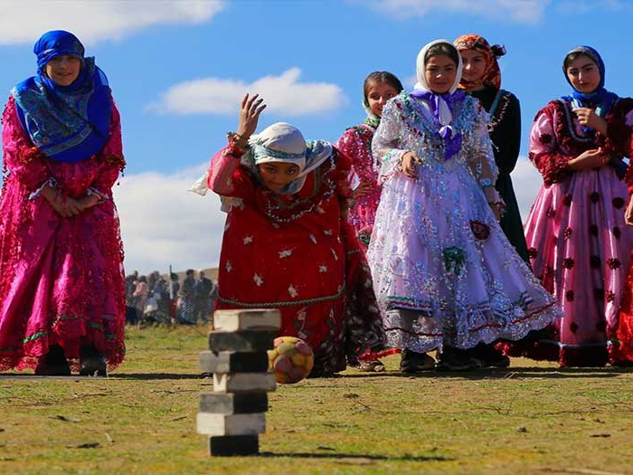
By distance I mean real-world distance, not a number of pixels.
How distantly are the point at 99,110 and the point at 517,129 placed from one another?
315cm

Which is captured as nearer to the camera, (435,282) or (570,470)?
(570,470)

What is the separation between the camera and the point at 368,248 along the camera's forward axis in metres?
9.19

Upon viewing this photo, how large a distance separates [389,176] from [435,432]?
13.2ft

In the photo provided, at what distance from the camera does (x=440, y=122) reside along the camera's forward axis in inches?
348

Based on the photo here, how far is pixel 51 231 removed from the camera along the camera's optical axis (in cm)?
879

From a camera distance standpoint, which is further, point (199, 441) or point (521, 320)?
point (521, 320)

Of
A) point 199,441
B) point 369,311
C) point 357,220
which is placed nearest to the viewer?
point 199,441

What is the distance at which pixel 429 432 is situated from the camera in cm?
503

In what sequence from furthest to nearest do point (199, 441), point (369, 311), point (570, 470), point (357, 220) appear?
point (357, 220), point (369, 311), point (199, 441), point (570, 470)

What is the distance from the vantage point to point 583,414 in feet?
18.8

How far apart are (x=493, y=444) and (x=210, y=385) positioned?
3.07 meters

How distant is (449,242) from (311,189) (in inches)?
40.7

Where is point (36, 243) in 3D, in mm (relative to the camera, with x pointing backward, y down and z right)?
(-8770, 42, -1841)

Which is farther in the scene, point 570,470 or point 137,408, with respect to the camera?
point 137,408

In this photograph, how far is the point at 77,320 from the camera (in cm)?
856

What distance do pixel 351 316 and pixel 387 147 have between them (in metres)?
1.19

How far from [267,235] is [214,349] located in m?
4.03

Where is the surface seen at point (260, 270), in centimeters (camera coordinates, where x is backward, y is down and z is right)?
(-836, 21, -35)

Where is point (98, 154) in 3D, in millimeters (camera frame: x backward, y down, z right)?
(-8942, -559, -1466)

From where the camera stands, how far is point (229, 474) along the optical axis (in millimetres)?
3893

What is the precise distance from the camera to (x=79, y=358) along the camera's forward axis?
8.62 metres

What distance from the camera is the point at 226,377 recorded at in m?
4.30
